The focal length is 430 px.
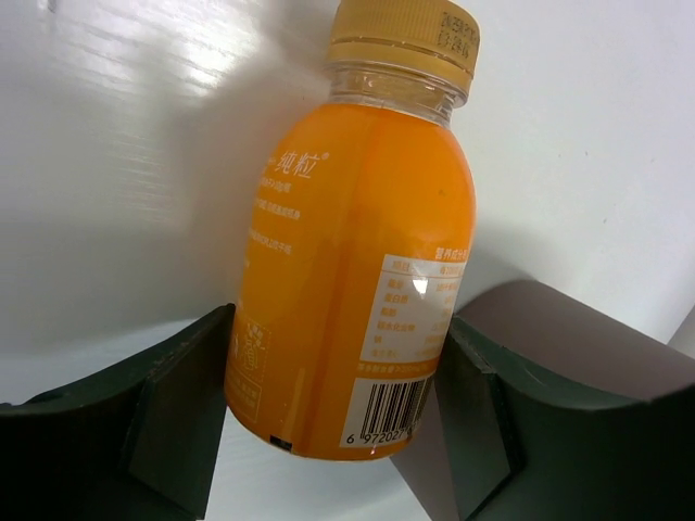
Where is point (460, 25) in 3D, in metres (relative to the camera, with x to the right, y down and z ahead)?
(0.027, -0.057, 0.103)

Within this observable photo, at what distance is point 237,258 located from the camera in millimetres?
147

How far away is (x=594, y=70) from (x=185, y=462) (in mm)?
239

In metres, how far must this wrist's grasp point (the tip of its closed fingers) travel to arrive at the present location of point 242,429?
0.083

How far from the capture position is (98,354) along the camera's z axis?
0.135m

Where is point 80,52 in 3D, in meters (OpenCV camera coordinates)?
(-0.062, -0.048, 0.097)

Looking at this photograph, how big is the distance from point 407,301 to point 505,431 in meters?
0.037

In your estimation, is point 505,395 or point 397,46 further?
point 397,46

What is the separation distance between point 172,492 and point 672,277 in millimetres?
545

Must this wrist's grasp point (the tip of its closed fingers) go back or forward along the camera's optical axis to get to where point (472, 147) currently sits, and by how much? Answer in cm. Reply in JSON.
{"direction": "forward", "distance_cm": 3.6}

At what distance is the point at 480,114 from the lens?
17.9cm

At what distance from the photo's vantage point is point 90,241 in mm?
118

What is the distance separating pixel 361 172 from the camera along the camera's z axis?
96mm

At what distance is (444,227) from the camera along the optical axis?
3.98 inches

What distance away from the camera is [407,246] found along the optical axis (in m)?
0.097

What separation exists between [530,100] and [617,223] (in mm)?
171

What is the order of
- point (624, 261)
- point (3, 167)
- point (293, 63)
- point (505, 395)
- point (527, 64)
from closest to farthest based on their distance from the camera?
point (505, 395)
point (3, 167)
point (293, 63)
point (527, 64)
point (624, 261)

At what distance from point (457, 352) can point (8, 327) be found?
0.399 ft

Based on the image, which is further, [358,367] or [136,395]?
[358,367]

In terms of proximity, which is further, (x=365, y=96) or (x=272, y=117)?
(x=272, y=117)

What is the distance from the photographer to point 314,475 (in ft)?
0.805

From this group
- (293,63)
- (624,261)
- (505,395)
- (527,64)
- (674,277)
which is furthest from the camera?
(674,277)

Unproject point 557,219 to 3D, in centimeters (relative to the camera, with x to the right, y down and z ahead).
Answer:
(12.6, -2.5, 25.9)

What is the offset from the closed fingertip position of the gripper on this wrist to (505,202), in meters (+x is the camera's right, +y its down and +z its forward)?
(0.086, -0.049, 0.070)

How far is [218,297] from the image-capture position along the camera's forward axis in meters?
0.150

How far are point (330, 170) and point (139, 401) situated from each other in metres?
0.061

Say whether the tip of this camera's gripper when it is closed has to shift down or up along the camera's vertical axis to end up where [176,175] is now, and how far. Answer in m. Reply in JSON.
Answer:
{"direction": "up", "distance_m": 0.043}
